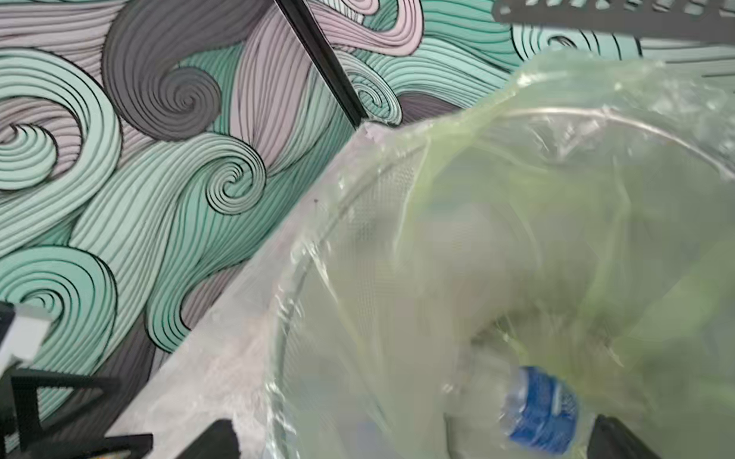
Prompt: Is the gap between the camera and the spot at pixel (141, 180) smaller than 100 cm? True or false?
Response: True

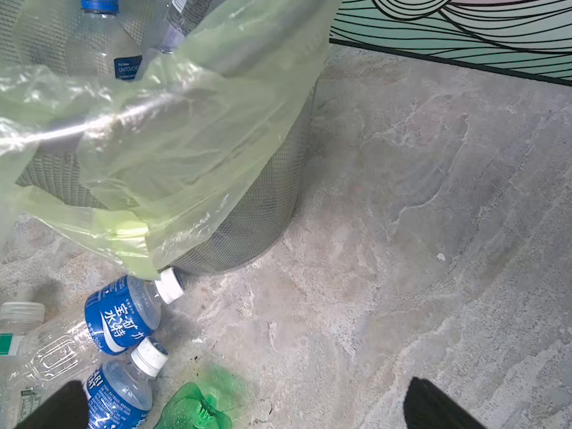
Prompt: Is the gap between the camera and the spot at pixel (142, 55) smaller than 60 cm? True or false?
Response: True

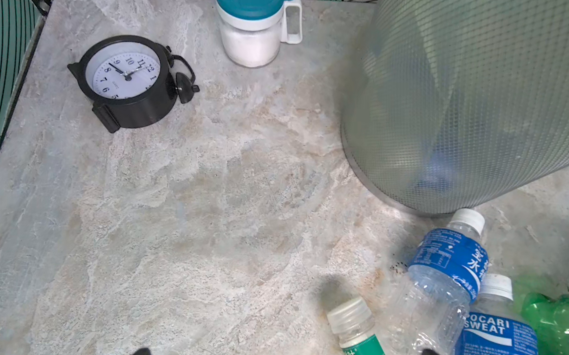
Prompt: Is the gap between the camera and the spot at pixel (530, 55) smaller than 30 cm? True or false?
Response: True

